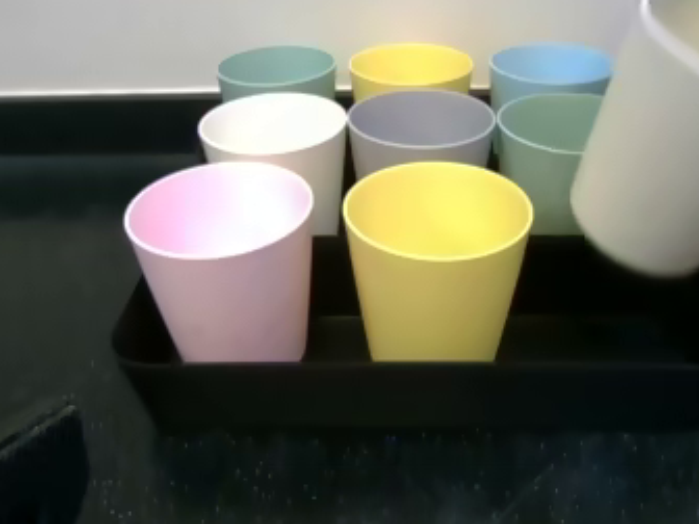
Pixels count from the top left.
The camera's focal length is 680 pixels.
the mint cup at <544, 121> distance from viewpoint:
0.359 m
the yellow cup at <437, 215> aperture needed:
0.062 m
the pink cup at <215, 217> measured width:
0.063 m
